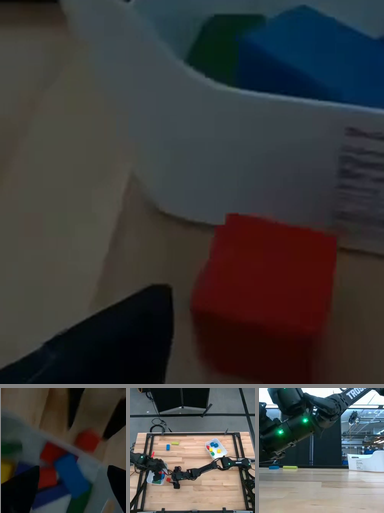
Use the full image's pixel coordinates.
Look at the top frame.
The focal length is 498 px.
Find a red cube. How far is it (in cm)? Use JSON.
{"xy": [263, 295], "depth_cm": 11.3}
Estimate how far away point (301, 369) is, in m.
0.117
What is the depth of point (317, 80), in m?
0.134
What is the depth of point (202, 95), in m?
0.118
